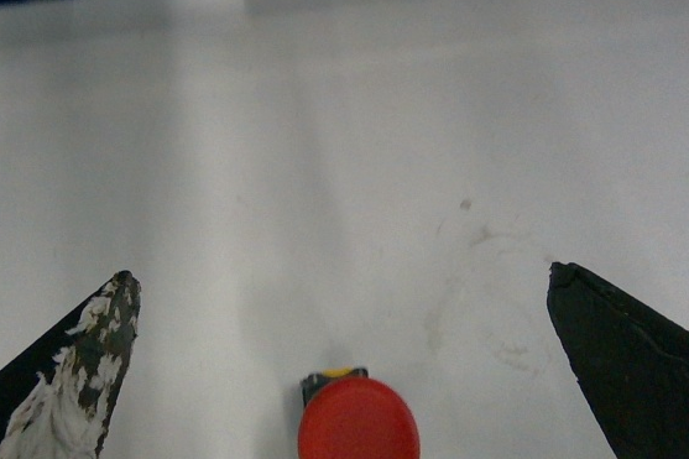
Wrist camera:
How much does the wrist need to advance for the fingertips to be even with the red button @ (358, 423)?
roughly 0.016 m
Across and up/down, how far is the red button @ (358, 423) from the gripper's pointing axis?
0.008 m to the right / 0.071 m down
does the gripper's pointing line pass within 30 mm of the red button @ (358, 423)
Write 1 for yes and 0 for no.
0
